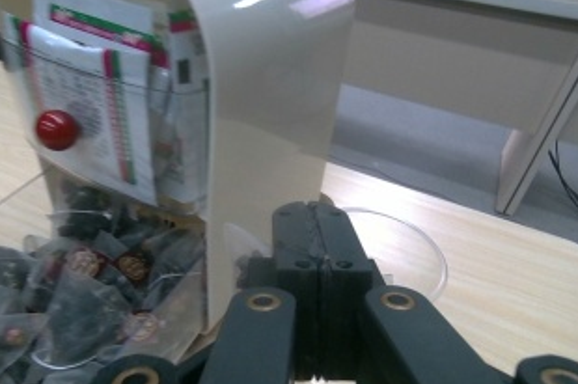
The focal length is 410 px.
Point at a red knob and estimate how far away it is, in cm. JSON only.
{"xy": [55, 125], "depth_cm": 16.8}
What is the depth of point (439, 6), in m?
1.250
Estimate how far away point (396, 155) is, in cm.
178.5
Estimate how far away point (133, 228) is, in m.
0.238
